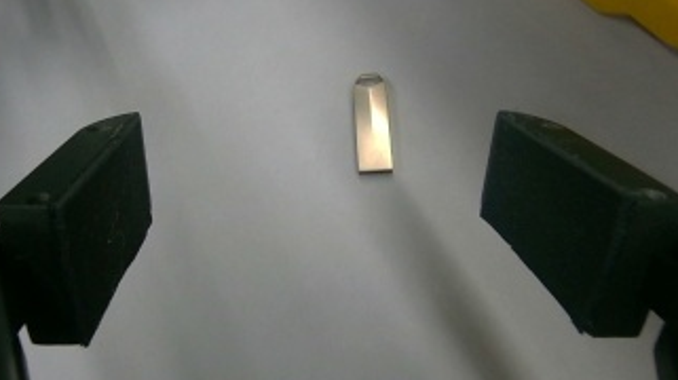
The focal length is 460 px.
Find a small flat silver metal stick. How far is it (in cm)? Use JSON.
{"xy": [374, 125], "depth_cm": 16.7}
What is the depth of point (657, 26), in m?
0.145
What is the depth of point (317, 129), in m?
0.175
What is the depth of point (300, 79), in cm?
18.4
